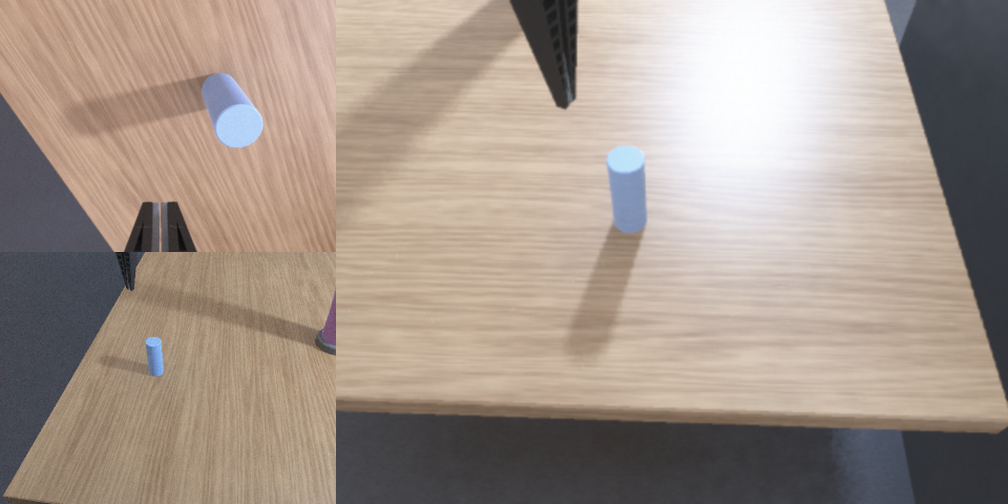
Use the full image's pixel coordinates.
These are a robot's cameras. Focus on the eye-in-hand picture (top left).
**From the camera, how far is the cylinder @ (230, 111)?
1) 20 cm
2) 29 cm**
1

**Depth reading at pixel (118, 95)?
1) 28 cm
2) 14 cm**
1

**Depth reading at pixel (10, 163)?
1) 557 cm
2) 116 cm
3) 254 cm**
2

**Given pixel (157, 144) and pixel (186, 11), return the one closer to the camera.
1) pixel (186, 11)
2) pixel (157, 144)**
1

**20 cm — is pixel (48, 115) closer than that to the camera?
1) Yes
2) No**
2

**Pixel (267, 22) — depth?
1) 56 cm
2) 26 cm**
2

